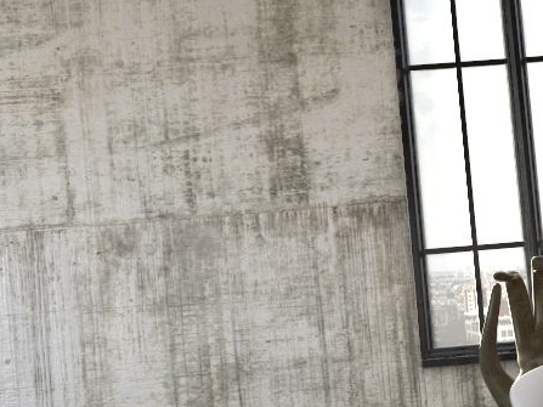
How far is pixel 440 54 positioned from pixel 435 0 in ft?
1.01

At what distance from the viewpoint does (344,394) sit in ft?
18.8

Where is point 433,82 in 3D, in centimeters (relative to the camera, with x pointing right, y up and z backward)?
(91, 68, -604)

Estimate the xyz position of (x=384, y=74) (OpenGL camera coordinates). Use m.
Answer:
(0.62, 0.71, -5.95)

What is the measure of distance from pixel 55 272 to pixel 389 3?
2342 millimetres

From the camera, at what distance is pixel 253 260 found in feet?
19.2

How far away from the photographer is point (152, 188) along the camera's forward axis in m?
5.91

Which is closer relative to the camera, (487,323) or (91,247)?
(487,323)

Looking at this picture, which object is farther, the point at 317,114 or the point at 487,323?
the point at 317,114

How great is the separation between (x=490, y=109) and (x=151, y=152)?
74.6 inches

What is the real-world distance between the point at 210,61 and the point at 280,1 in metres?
0.51

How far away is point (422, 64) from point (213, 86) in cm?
117

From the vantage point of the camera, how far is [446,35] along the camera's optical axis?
19.9ft

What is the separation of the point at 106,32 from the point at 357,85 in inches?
55.2

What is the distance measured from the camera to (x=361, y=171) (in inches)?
232

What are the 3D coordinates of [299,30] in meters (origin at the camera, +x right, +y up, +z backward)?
(0.16, 0.95, -5.99)

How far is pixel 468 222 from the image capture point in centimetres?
594

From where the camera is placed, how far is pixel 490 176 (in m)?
5.96

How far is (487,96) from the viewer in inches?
237

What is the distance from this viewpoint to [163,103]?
5.96 m
